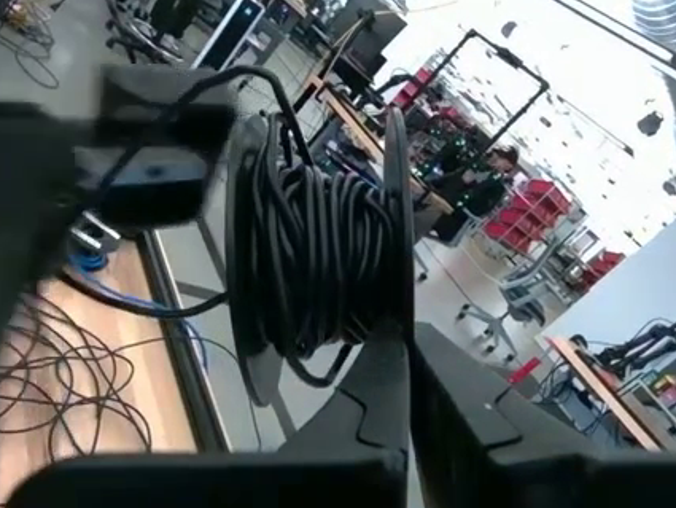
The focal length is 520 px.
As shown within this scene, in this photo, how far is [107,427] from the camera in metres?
0.456

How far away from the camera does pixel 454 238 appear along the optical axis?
12.618ft

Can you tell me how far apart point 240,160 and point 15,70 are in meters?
2.792

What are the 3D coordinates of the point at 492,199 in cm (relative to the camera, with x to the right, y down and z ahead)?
(113.8, -39.7, 374.2)

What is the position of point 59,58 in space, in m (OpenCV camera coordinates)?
(-1.466, -1.031, 2.734)

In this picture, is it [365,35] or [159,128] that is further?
[365,35]

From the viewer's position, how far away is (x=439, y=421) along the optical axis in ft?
0.237

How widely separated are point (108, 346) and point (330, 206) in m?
0.476

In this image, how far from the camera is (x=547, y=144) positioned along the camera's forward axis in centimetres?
467.6

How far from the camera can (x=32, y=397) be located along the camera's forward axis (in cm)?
42.8

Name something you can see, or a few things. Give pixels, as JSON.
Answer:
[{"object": "cords", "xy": [310, 252]}]

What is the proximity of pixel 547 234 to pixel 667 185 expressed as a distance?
110.5 centimetres

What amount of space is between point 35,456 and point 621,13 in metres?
4.323

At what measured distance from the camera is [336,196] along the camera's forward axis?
120 mm

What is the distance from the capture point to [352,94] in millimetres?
3733

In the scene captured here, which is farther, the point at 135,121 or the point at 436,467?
the point at 135,121

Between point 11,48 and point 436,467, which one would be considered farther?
point 11,48

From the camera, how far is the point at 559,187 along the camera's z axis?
4.633m
